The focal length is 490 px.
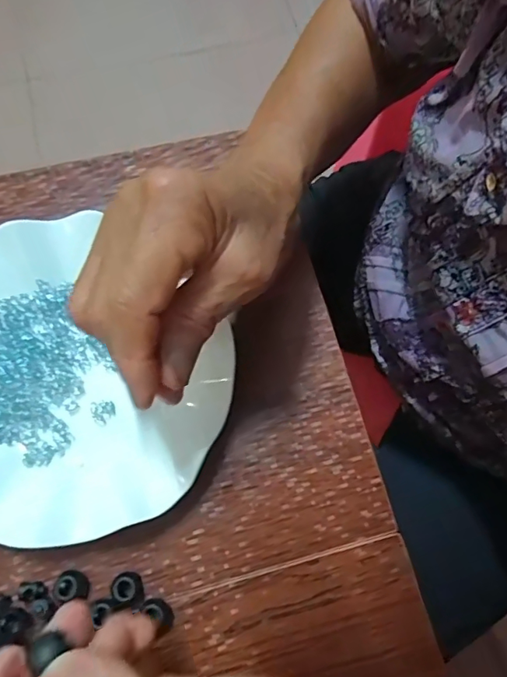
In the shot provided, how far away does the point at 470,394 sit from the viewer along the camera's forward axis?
31.0cm

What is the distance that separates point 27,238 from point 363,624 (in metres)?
0.291

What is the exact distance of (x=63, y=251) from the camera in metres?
0.305

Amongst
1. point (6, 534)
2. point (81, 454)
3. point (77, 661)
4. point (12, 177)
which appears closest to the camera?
point (77, 661)

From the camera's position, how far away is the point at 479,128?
242mm

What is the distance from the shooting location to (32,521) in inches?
9.91

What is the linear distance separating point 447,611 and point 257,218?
33.9 cm

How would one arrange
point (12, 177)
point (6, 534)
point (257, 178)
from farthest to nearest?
point (12, 177), point (6, 534), point (257, 178)

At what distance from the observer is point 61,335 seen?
0.973ft

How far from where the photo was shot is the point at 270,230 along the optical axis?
203 millimetres

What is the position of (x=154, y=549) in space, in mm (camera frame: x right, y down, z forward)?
(-53, 114, 262)

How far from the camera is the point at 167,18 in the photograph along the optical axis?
5.132ft

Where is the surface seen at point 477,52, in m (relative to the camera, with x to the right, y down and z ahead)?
(0.106, -0.135, 0.234)

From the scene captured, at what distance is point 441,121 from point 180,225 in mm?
184

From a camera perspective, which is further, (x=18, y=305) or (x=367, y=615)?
(x=18, y=305)

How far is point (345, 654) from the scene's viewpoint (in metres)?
0.244

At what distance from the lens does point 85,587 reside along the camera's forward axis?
249mm

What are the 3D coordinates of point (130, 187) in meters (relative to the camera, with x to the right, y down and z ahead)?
(-0.046, -0.057, 0.189)

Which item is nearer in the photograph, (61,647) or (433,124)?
(61,647)

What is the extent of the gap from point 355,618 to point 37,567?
170 mm

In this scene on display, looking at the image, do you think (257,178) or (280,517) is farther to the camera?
(280,517)

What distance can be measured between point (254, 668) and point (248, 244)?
210 millimetres

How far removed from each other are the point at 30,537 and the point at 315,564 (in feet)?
0.484
